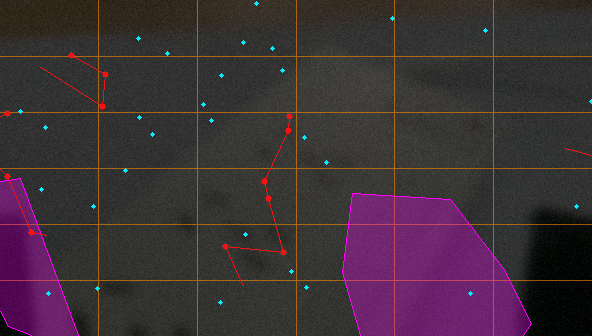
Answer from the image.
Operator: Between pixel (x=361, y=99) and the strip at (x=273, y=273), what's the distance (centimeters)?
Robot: around 9.9 centimeters
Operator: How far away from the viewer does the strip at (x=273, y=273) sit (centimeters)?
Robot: around 16.0 centimeters
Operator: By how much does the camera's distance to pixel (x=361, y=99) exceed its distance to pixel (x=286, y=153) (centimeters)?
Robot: around 3.5 centimeters
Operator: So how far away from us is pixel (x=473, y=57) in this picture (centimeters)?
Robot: around 30.5 centimeters
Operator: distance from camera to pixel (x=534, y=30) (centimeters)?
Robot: around 37.4 centimeters
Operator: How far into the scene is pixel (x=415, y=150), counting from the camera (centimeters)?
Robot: around 21.8 centimeters
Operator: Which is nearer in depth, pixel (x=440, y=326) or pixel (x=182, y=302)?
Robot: pixel (x=182, y=302)
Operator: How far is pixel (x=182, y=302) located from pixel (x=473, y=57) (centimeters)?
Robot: around 21.5 centimeters
